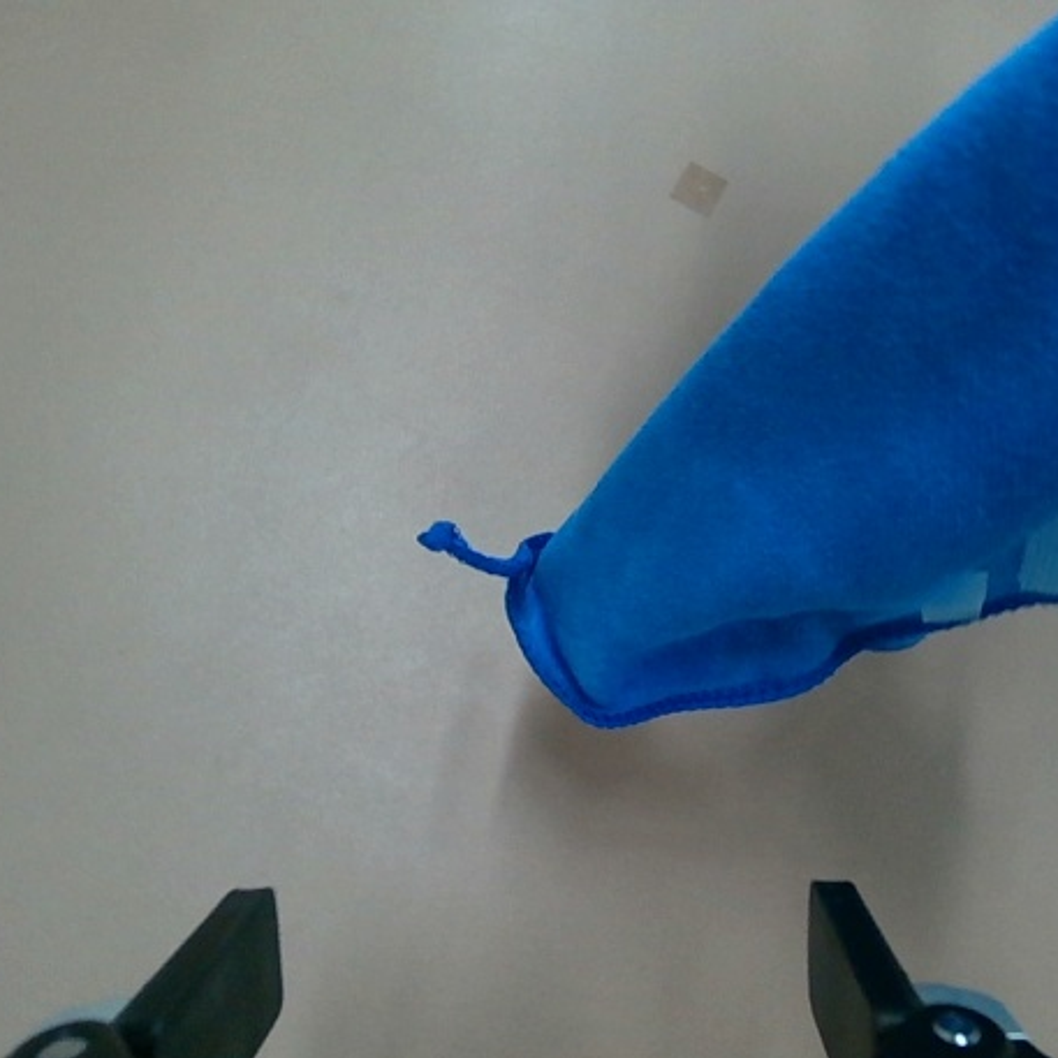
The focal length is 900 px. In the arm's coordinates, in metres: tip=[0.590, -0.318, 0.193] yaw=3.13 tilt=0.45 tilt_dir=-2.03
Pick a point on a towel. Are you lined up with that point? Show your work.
Towel: at (1038, 380)
Spot straight below the gripper: (478, 880)
Error right in the picture ≈ 0.075 m
Error up in the picture ≈ 0.083 m
Picture right, in the arm's axes = (cos(yaw), sin(yaw)) = (cos(3.13), sin(3.13)) = (-1.000, 0.012)
Picture up, in the arm's axes = (-sin(yaw), cos(yaw)) = (-0.012, -1.000)
Move = error right * picture right + error up * picture up = 0.075 * (-1.000, 0.012) + 0.083 * (-0.012, -1.000) = (-0.076, -0.082) m
Target = tip + move = (0.590, -0.318) + (-0.076, -0.082) = (0.514, -0.400) m
Length of the move = sqrt((-0.076)^2 + (-0.082)^2) = 0.112 m
Lined up (within 0.02 m)? 0.112 >= 0.02, so no
